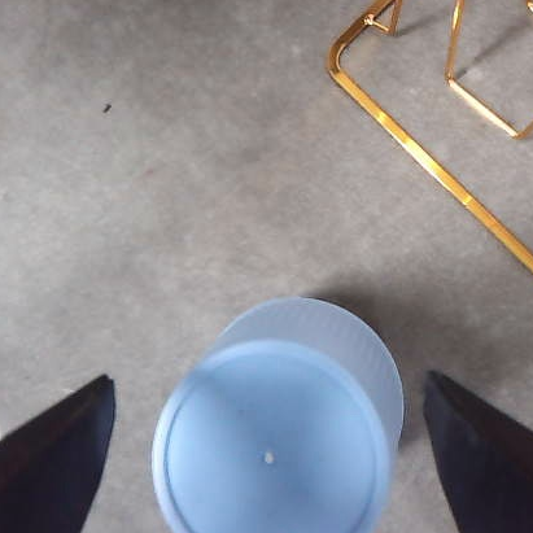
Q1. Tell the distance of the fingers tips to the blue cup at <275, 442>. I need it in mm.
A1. The gap is 36 mm.

